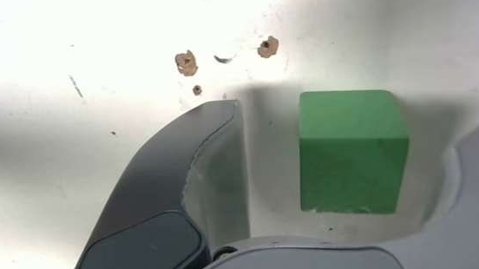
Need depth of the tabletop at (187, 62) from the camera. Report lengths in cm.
16 centimeters.
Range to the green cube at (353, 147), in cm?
I'd estimate 13 centimeters.
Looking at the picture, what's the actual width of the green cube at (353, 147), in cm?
Around 4 centimeters, I'd say.
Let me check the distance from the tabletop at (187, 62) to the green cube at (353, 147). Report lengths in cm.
Roughly 9 centimeters in a straight line.
